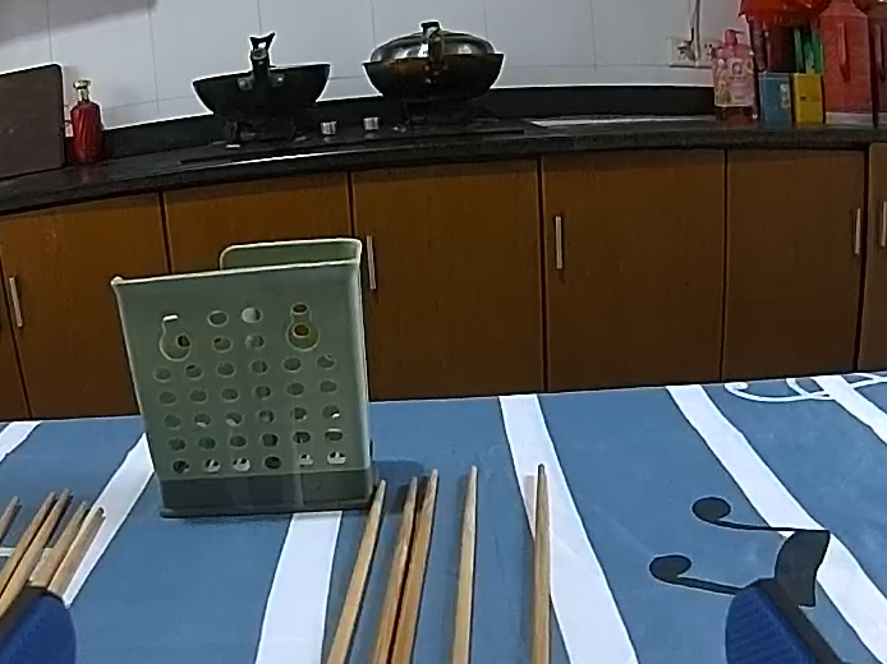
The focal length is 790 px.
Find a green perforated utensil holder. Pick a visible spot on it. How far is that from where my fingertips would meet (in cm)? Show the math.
Where the fingertips would meet: pixel (411, 592), depth ≈ 12.9 cm
Green perforated utensil holder: pixel (248, 358), depth ≈ 41.2 cm
Forward = object depth - fingertip depth = 41.2 - 12.9 = 28.3 cm
Right of the fingertips ≈ -8.4 cm
Down from the fingertips ≈ -4.6 cm
Total distance = √(forward² + right² + down²) = √(28.3² + (-8.4)² + (-4.6)²) = 29.9 cm
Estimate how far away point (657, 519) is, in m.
0.409
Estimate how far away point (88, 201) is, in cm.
147.8
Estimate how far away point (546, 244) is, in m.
1.571
